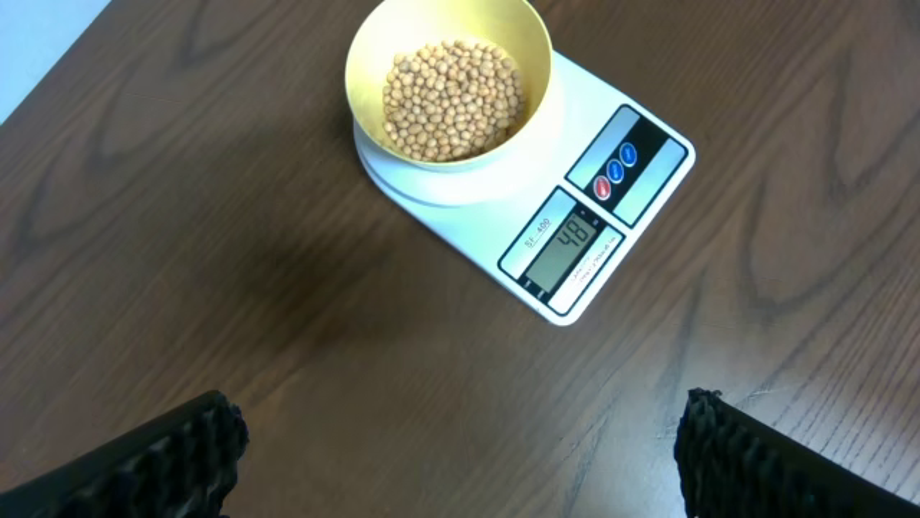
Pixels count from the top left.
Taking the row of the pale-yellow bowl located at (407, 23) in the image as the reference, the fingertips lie below it.
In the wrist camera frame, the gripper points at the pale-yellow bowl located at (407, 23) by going up.
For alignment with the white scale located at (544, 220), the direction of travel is right.
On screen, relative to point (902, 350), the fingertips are lower.
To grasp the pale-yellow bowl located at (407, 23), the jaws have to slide left.
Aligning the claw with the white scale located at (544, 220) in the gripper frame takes 5.3 cm right and 3.9 cm down.
